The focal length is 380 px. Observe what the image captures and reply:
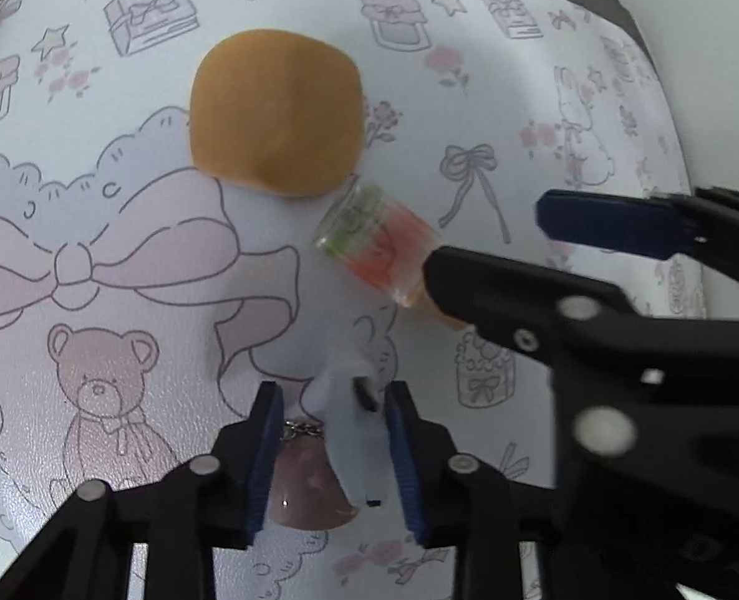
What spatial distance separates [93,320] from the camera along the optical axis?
10.2 centimetres

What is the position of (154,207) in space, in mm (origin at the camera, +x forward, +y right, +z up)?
(108, -69, 30)

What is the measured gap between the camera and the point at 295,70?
0.106m

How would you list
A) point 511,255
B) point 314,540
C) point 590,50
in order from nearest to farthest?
point 314,540, point 511,255, point 590,50

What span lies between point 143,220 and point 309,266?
2.30 inches

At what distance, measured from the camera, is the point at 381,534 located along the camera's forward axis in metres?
0.137

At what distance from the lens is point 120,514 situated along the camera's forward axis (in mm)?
61

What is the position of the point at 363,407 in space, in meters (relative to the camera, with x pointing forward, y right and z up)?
(0.117, -0.001, -0.034)

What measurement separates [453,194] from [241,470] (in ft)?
0.392

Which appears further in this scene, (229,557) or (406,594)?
(406,594)

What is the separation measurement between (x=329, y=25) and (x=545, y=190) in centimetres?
11.8

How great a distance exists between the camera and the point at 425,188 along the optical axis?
5.43 inches

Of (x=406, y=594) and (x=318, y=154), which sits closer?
(x=318, y=154)

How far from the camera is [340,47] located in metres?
0.126

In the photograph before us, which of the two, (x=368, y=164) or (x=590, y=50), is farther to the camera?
(x=590, y=50)

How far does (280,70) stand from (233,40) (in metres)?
0.021

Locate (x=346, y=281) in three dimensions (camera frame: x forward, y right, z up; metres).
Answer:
(0.129, -0.008, 0.006)

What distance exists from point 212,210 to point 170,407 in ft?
0.221

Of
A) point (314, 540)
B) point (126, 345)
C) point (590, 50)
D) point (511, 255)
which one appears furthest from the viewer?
point (590, 50)

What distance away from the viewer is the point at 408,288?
4.74 inches

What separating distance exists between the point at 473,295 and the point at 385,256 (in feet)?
0.124

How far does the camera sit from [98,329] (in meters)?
0.103

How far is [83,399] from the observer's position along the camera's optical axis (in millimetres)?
101
